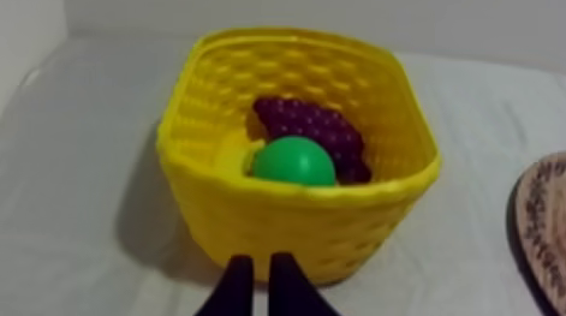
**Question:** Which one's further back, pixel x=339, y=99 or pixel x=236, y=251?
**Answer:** pixel x=339, y=99

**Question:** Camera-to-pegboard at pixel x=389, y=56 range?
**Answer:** no pegboard visible

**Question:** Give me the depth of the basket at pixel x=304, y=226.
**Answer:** roughly 279 millimetres

